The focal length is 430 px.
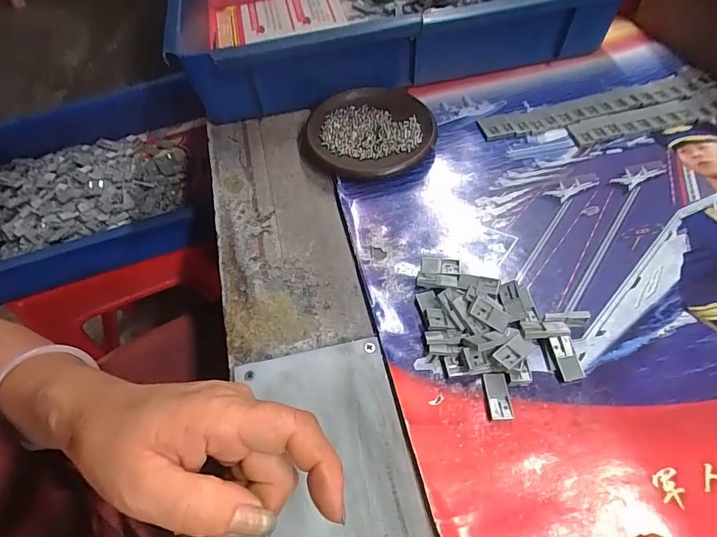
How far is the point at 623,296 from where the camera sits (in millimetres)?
290

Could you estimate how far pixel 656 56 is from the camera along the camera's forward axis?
1.401 ft

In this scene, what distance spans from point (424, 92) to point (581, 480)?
0.340m

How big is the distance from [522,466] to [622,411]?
2.72 inches

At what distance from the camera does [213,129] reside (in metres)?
0.412

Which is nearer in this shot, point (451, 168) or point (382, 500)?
point (382, 500)

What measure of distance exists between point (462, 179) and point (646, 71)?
228 millimetres

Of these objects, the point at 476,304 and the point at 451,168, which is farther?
the point at 451,168

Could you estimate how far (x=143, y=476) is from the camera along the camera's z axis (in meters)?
0.179

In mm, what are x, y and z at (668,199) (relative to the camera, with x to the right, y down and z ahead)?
(240, -54, 331)

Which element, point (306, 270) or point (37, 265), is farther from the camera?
point (37, 265)

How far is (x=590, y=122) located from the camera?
0.377 metres

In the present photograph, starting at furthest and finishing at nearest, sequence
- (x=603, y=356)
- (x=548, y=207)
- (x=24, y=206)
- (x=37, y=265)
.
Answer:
(x=24, y=206)
(x=37, y=265)
(x=548, y=207)
(x=603, y=356)

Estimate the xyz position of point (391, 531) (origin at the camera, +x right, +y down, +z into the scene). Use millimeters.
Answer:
(17, 135, 220)

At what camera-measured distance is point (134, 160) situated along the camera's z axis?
0.642 metres

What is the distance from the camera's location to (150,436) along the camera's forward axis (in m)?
0.184

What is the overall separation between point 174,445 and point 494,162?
31.4cm

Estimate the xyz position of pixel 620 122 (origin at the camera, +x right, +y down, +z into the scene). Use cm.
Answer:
(22.9, -12.8, 37.4)

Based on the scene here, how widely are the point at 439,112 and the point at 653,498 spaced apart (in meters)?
0.329

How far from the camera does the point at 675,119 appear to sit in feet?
1.222

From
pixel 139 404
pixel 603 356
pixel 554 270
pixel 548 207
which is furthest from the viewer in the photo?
pixel 548 207

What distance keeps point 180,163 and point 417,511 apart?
58.1 centimetres

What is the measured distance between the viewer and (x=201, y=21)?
1.717ft
